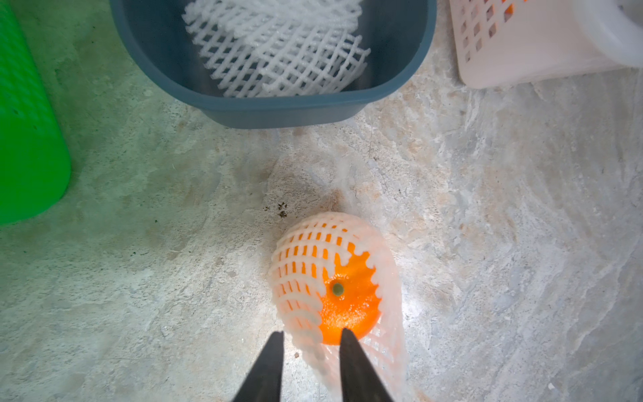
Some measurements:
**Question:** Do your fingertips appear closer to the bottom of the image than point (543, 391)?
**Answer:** No.

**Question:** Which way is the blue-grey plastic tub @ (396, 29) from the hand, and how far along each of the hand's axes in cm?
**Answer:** In the end effector's own frame, reaching the blue-grey plastic tub takes a move of 5.4 cm to the right, 12.0 cm up and 11.8 cm forward.

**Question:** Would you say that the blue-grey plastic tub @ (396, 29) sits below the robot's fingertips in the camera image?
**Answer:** No.

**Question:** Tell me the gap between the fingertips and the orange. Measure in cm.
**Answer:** The orange is located 3.3 cm from the end effector's fingertips.

